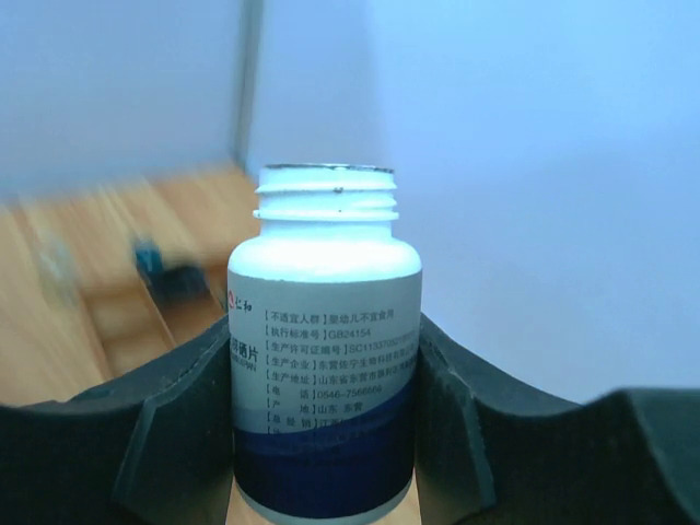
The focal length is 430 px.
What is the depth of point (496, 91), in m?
0.565
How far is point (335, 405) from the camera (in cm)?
9.2
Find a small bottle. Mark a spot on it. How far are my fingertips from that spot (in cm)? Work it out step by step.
Where the fingertips would meet: pixel (328, 316), depth ≈ 14.9 cm
Small bottle: pixel (324, 287), depth ≈ 8.8 cm
Ahead = object depth - fingertip depth = 8.8 - 14.9 = -6.1 cm
Right of the fingertips ≈ 0.2 cm
Down from the fingertips ≈ -1.4 cm
Distance = √(ahead² + right² + down²) = √((-6.1)² + 0.2² + (-1.4)²) = 6.3 cm
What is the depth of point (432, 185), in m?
0.682
